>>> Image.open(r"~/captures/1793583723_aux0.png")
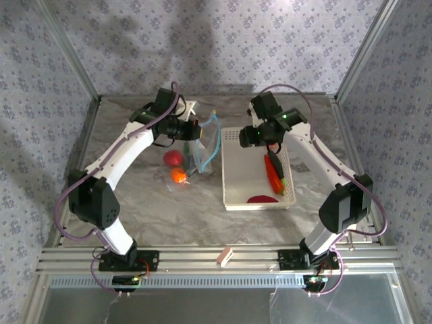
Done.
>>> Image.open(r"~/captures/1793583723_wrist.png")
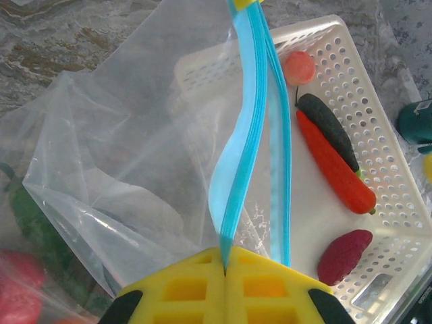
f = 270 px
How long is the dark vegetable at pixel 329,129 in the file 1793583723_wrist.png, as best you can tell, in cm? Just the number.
11.8
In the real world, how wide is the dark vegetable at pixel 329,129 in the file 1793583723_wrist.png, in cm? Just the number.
2.9
